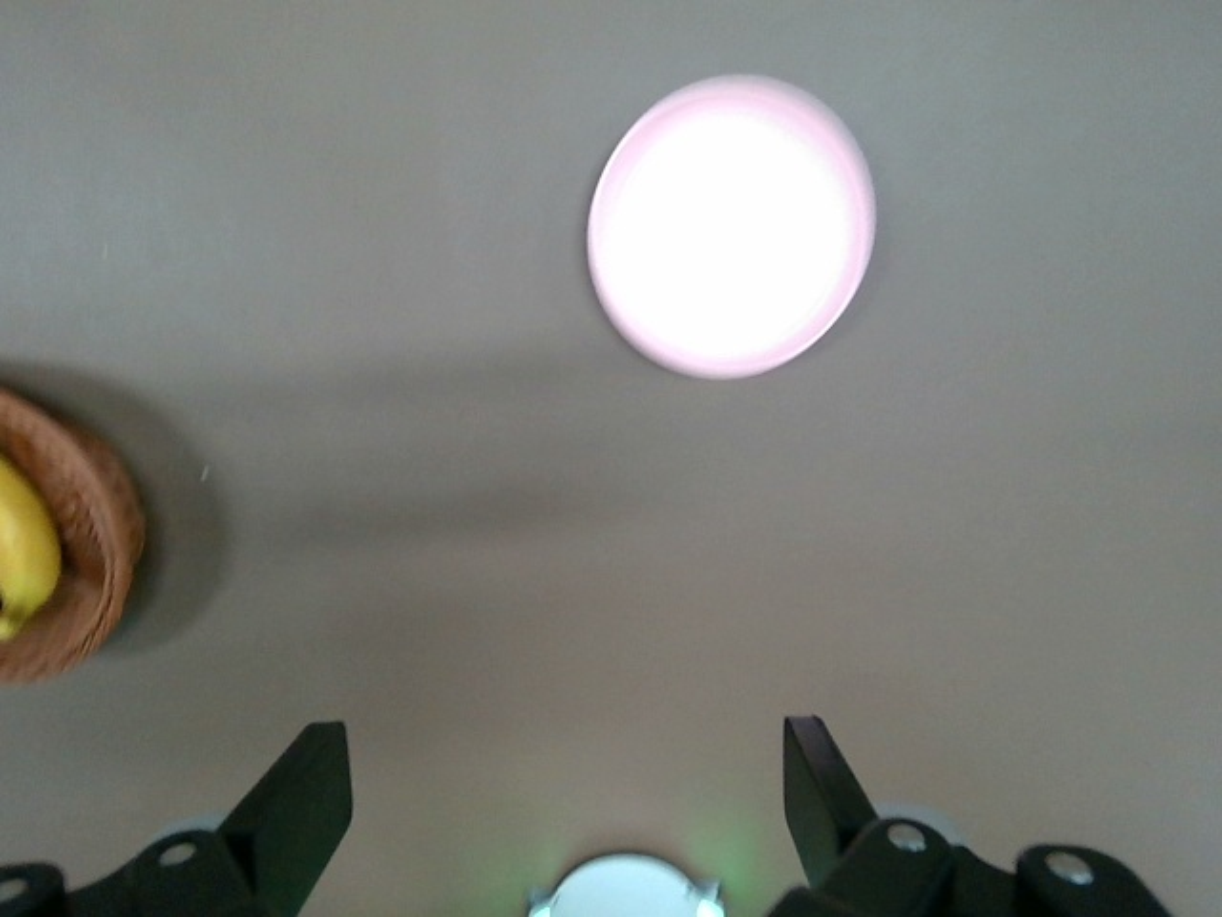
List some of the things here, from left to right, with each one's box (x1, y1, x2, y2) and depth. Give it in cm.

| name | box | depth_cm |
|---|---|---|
| brown wicker basket | [0, 388, 145, 682] | 52.3 |
| yellow banana | [0, 457, 61, 640] | 54.9 |
| white round plate | [588, 76, 874, 378] | 52.9 |

